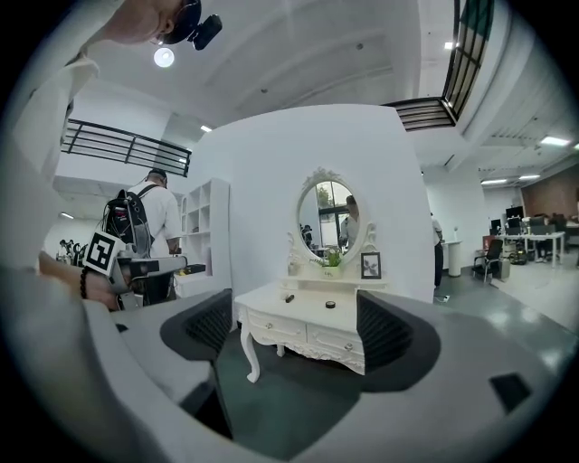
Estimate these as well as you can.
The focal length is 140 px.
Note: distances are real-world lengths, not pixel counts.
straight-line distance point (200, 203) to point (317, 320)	6.0 ft
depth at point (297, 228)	3.5 ft
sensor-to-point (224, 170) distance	6.0 ft
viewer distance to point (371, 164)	2.7 ft
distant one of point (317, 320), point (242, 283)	Point (242, 283)
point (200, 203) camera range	5.2 ft
